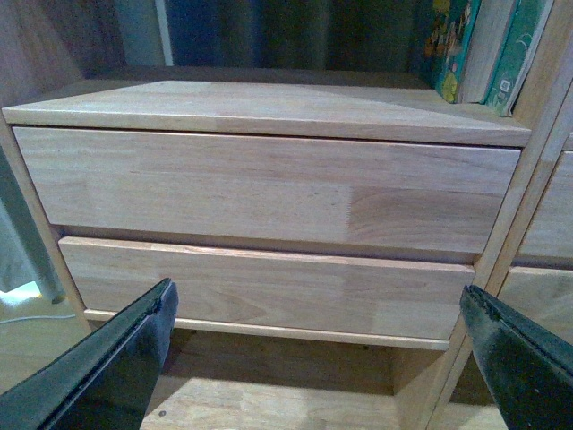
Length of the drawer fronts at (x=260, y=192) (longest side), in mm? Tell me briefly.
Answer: The span of the drawer fronts at (x=260, y=192) along its longest direction is 543 millimetres.
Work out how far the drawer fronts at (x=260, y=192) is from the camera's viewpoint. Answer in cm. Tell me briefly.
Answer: The camera sees the drawer fronts at (x=260, y=192) at a depth of 40.6 centimetres.
